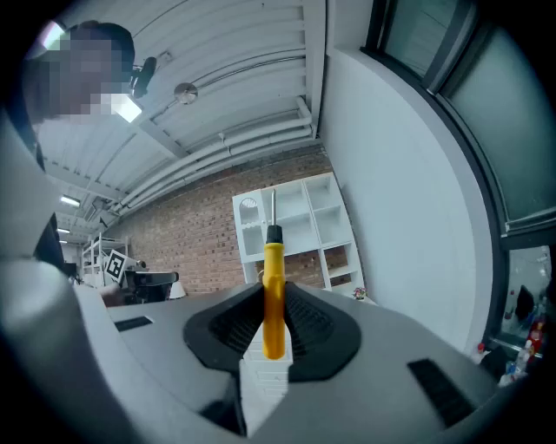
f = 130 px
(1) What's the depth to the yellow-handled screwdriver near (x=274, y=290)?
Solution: Approximately 102 millimetres.
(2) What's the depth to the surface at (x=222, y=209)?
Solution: Approximately 1644 millimetres.
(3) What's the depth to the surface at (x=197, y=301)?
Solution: Approximately 64 millimetres.
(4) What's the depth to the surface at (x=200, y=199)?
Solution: Approximately 1734 millimetres.
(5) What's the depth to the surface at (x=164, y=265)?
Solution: Approximately 1626 millimetres.
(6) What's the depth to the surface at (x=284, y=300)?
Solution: Approximately 101 millimetres.
